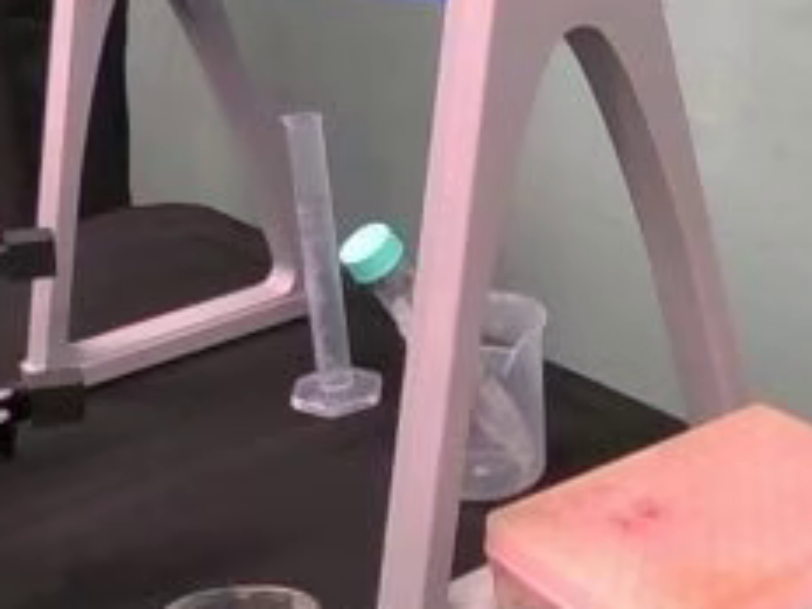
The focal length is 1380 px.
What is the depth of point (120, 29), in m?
1.338
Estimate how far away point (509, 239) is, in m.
1.070
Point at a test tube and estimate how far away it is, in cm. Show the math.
Position in the image: (334, 390)
Opposite edges: (327, 157), (336, 413)
Size in the image = sqrt((336 - 327)^2 + (413 - 157)^2) = 256 px
Physical size: about 11.4 cm
Distance = focal length * physical size / size in the image = 1380 * 11.4 / 256 = 61.5 cm
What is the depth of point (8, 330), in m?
0.759
